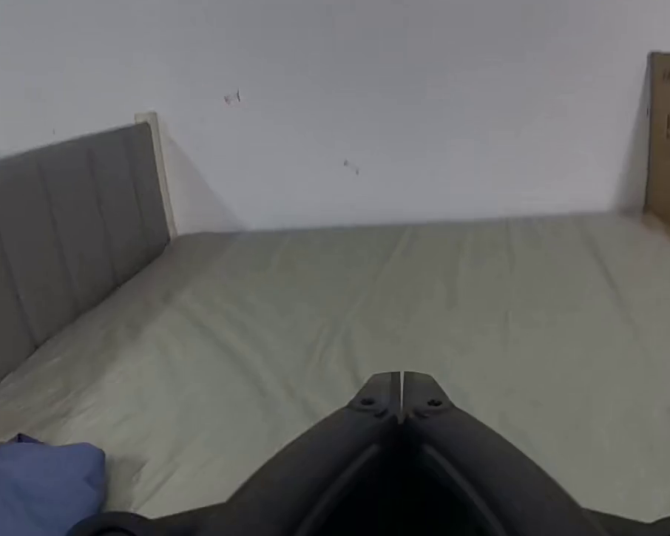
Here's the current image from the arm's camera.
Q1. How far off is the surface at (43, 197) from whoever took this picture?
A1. about 0.730 m

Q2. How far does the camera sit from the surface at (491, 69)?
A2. about 0.988 m

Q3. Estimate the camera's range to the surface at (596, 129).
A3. about 1.003 m

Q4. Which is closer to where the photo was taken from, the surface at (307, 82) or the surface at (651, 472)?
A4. the surface at (651, 472)

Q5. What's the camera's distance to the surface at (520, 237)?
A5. about 0.977 m

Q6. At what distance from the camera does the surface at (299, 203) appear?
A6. about 1.229 m

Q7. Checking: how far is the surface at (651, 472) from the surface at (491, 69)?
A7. about 1.014 m

